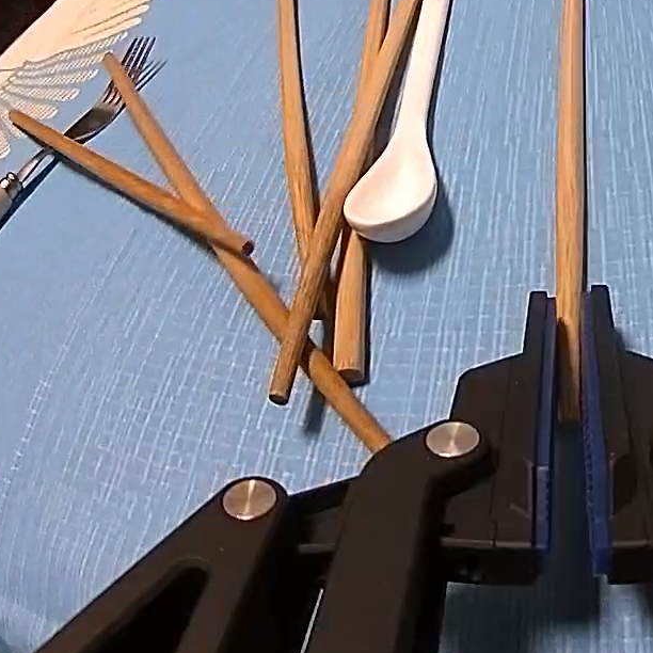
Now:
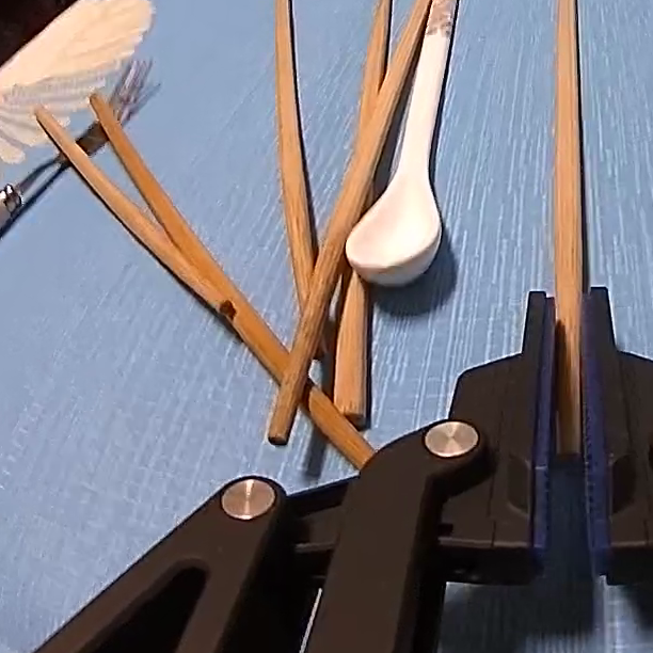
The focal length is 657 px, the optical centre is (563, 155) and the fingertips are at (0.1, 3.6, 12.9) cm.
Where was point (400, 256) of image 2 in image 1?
[398, 214]
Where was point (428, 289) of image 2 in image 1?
[425, 245]
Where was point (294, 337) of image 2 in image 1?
[295, 296]
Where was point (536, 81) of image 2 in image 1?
[533, 37]
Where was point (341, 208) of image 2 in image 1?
[342, 168]
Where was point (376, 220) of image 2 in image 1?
[374, 179]
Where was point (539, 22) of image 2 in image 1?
out of view
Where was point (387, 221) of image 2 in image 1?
[385, 180]
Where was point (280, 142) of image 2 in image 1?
[282, 106]
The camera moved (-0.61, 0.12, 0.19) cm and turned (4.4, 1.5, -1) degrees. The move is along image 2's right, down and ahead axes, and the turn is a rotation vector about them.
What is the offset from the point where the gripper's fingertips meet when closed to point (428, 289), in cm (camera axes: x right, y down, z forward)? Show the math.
Same point in image 1: (425, 245)
Lens distortion: small
Corrected for the turn = (425, 245) rotated by (-4.4, -1.5, 1) degrees = (403, 295)
Parallax in x = 403 - 428 = -25 px
Pixels from centre = 403 - 563 = -160 px
Depth = (focal length · move right - pixels from centre · move ahead) / parallax = (657 · (-0.61) - (-160) · 0.19) / (-25) = (-400.77 - (-30.4)) / (-25) = -370.37 / (-25) = 14.8 cm
Right of the camera = (x - centre x) · depth / focal length = (428 - 563) · 14.8 / 657 = -3.0 cm
Down from the camera = (y - centre y) · depth / focal length = (289 - 155) · 14.8 / 657 = 3.0 cm
Offset = (right, down, depth) - fingertips = (-3.0, 3.0, 14.8) - (0.1, 3.6, 12.9) = (-3.1, -0.6, 1.9) cm
Would the fingertips close on that exact spot? no
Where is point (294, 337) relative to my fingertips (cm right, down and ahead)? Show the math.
Same point in image 1: (295, 296)
Lens distortion: noticeable, but triangulation still works here
Corrected for the turn = (295, 296) rotated by (-4.4, -1.5, 1) degrees = (266, 347)
Parallax in x = 266 - 294 = -28 px
Pixels from centre = 266 - 563 = -297 px
Depth = (focal length · move right - pixels from centre · move ahead) / parallax = (657 · (-0.61) - (-297) · 0.19) / (-28) = (-400.77 - (-56.43)) / (-28) = -344.34 / (-28) = 12.3 cm
Right of the camera ≈ -5.5 cm
Down from the camera ≈ 3.7 cm
Offset = (right, down, depth) - fingertips = (-5.5, 3.7, 12.3) - (0.1, 3.6, 12.9) = (-5.6, 0.1, -0.6) cm
Would the fingertips close on that exact spot? no
